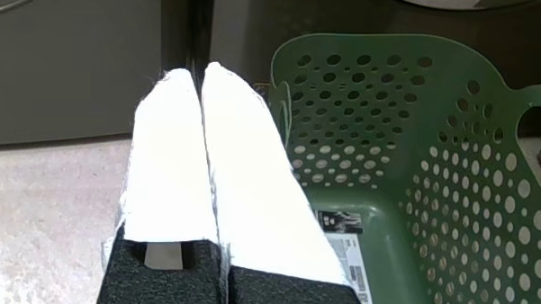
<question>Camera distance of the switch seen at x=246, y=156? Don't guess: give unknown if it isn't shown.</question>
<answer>unknown</answer>
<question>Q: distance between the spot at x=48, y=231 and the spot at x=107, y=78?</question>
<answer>25.7 cm</answer>
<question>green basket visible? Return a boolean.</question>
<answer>true</answer>
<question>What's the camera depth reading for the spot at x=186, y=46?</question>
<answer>88.9 cm</answer>
